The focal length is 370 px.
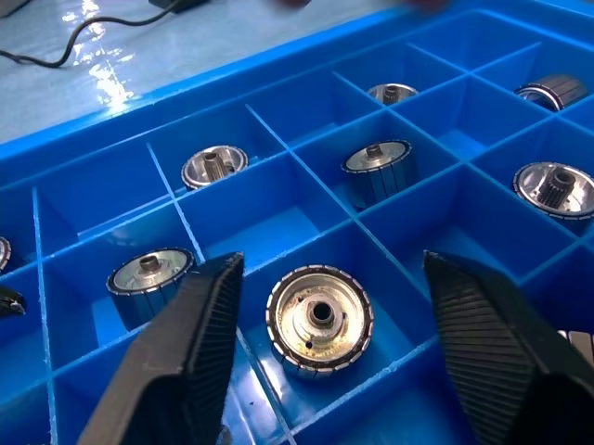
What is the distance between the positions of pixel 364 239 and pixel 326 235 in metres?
0.015

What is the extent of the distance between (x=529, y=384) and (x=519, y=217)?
0.095 metres

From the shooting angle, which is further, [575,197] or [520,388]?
[575,197]

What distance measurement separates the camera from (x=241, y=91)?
0.186 m

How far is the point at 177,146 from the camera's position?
0.186 metres

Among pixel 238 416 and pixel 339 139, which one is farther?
pixel 339 139

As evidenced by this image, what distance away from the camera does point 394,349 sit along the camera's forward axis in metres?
0.138

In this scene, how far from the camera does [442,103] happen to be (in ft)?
0.628

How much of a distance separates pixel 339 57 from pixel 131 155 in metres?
0.121

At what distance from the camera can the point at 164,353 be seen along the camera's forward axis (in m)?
0.062

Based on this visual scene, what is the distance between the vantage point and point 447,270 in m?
0.088

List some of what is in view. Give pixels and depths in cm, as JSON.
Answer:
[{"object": "metal rollers", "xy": [319, 321], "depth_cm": 13.1}]

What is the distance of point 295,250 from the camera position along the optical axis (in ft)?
0.449

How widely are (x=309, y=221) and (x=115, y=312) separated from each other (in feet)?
0.323

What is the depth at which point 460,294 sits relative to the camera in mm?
83

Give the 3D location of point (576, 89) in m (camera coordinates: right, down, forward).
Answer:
(0.140, -0.065, 0.178)

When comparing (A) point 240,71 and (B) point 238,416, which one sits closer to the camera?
(B) point 238,416

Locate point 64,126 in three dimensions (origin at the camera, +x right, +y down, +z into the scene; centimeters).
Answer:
(-10.1, -4.3, 16.3)
